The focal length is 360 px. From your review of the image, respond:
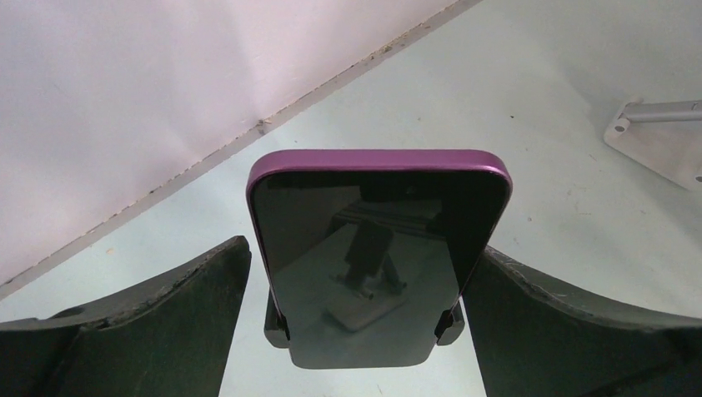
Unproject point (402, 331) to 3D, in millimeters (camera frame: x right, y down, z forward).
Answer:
(22, 58, 156)

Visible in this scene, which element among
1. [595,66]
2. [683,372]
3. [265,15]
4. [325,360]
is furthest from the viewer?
[595,66]

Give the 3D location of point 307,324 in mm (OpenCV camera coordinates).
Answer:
(-18, 52, 149)

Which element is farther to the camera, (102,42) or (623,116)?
(623,116)

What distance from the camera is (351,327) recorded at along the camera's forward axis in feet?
0.50

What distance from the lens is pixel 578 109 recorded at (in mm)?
409

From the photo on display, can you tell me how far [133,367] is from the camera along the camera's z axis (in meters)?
0.07

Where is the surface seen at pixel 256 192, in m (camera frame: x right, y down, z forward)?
(-0.025, -0.002, 0.095)

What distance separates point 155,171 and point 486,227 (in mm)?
361

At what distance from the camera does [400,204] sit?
9.9cm

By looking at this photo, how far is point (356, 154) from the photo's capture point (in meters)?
0.09

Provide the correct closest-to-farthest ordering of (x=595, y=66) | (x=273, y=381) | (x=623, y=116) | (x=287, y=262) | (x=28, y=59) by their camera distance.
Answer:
(x=287, y=262) → (x=28, y=59) → (x=273, y=381) → (x=623, y=116) → (x=595, y=66)

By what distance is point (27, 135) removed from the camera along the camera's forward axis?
0.26m

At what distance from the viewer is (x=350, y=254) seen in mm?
115

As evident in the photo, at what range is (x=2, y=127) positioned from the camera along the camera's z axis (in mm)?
241

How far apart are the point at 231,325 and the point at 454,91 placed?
1.240ft

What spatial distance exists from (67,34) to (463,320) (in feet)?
0.91

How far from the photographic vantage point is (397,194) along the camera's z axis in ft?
0.32

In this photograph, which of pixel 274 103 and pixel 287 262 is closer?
pixel 287 262

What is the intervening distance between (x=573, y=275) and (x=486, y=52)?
276 millimetres

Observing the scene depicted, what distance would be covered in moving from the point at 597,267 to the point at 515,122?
6.91 inches

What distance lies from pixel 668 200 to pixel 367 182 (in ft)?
1.43

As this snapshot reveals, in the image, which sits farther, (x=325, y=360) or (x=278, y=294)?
(x=325, y=360)
